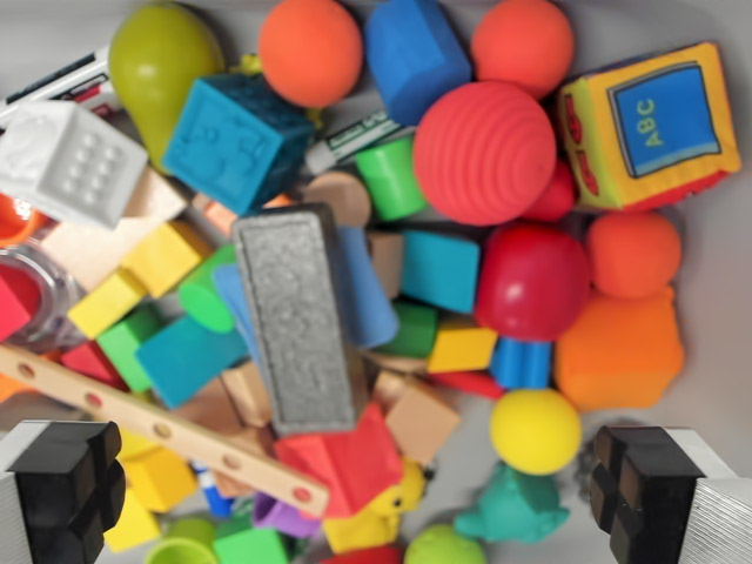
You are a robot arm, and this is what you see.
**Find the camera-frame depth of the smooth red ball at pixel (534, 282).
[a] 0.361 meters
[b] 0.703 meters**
[a] 0.361 meters

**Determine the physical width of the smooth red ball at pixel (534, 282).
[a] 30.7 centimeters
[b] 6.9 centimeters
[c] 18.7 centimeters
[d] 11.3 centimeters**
[b] 6.9 centimeters

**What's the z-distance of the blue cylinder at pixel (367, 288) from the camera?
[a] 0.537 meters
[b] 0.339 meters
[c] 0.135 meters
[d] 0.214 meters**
[b] 0.339 meters

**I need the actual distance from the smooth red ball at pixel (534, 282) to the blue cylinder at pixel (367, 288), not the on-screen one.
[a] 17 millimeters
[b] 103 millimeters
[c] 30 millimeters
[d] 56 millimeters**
[b] 103 millimeters

